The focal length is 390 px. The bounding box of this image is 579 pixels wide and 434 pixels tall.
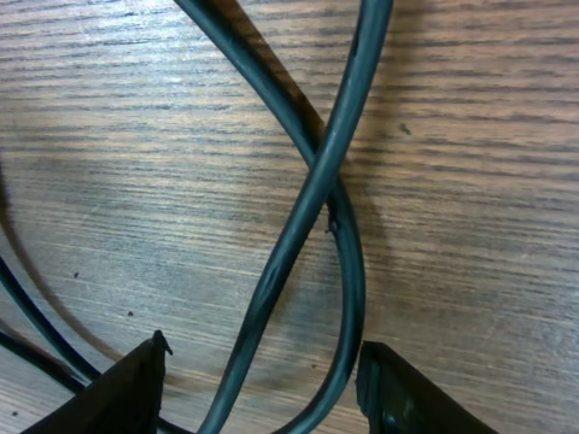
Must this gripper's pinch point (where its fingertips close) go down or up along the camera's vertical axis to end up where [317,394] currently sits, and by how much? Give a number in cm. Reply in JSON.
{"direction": "down", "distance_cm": 1.9}

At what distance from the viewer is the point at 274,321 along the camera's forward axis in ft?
0.391

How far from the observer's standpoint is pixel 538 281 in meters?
0.091

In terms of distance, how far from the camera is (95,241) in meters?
0.126

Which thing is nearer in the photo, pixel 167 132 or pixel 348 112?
pixel 348 112

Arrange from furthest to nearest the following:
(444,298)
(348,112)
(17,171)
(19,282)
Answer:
1. (19,282)
2. (17,171)
3. (444,298)
4. (348,112)

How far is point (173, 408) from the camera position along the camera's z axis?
156 millimetres

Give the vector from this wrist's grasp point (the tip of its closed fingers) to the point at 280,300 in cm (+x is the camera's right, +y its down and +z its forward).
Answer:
(0.3, -1.0, 2.0)

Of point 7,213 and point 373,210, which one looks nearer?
point 373,210

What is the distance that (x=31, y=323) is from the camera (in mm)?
148

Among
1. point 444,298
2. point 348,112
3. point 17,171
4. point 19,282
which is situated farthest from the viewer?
point 19,282

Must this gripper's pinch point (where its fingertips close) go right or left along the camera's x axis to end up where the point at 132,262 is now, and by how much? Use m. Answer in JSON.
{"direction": "left", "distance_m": 0.046}

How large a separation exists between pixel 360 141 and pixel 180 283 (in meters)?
0.073

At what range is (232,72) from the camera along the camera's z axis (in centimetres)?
8.9

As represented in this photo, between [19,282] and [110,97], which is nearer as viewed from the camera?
[110,97]

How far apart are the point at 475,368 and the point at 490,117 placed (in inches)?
2.62

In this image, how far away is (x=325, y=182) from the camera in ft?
0.282

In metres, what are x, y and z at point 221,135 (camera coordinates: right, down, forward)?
(-0.017, -0.020, 0.096)

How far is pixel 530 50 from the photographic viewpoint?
0.072 metres

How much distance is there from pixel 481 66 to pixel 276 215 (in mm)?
55

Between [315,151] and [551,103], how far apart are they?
45 mm

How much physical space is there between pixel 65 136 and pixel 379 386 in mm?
106

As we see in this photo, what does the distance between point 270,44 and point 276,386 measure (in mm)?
106

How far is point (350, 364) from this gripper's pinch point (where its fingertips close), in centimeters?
2.7

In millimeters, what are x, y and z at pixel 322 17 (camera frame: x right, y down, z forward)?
(7, -40, 79)

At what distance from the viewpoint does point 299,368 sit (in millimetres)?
125

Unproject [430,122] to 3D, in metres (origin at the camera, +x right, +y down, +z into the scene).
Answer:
(0.029, -0.020, 0.082)
